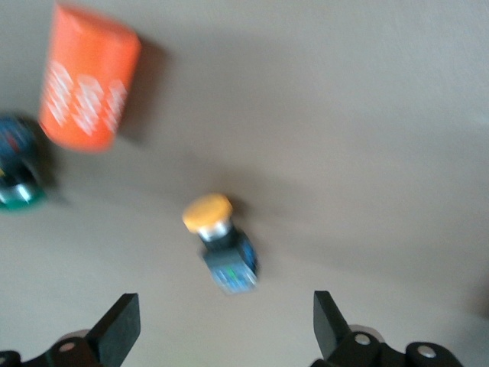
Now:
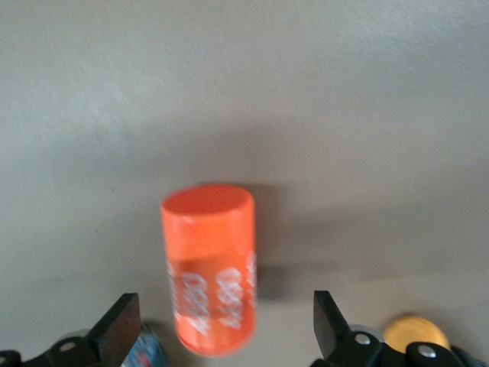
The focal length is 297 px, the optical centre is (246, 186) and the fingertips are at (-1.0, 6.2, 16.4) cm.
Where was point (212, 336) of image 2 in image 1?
[66, 129]
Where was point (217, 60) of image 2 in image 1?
out of view
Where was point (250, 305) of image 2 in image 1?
[105, 124]
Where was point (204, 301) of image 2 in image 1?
[64, 93]
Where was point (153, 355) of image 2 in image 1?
[24, 145]
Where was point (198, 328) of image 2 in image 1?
[55, 115]
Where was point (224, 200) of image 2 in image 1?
[107, 28]
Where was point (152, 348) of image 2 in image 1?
[24, 139]
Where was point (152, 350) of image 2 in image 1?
[24, 140]
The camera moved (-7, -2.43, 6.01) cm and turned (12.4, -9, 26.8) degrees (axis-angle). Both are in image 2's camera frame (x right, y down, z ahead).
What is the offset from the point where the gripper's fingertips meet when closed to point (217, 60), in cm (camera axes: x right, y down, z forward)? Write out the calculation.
In image 1: out of view, so can't triangulate
Depth ≈ 14.6 cm
Right of the camera = (x − centre x) × depth ÷ focal length = (217 − 246) × 14.6 ÷ 297 = -1.4 cm
Down from the camera = (y − centre y) × depth ÷ focal length = (60 − 186) × 14.6 ÷ 297 = -6.2 cm
From the fingertips = (right, down, depth) − fingertips = (-1.4, -6.2, 14.6) − (-1.0, 6.2, 16.4) = (-0.4, -12.4, -1.8) cm
Between the fingers? no
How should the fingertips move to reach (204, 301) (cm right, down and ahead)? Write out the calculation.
In image 1: (64, 93)
Lens distortion: small
Corrected for the turn = (64, 93) rotated by (-12.4, 9, -26.8) degrees = (118, 235)
Shift in x = 118 − 204 = -86 px
Pixels from centre = 118 − 246 = -128 px
Depth = (focal length × move right − pixels from centre × move ahead) ÷ shift = (297 × (-7) − (-128) × 6.01) ÷ (-86) = (-2079 − (-769.28)) ÷ (-86) = -1309.72 ÷ (-86) = 15.2 cm
Right of the camera = (x − centre x) × depth ÷ focal length = (204 − 246) × 15.2 ÷ 297 = -2.1 cm
Down from the camera = (y − centre y) × depth ÷ focal length = (301 − 186) × 15.2 ÷ 297 = 5.9 cm
From the fingertips = (right, down, depth) − fingertips = (-2.1, 5.9, 15.2) − (-1.0, 6.2, 16.4) = (-1.1, -0.3, -1.2) cm
Between the fingers? yes
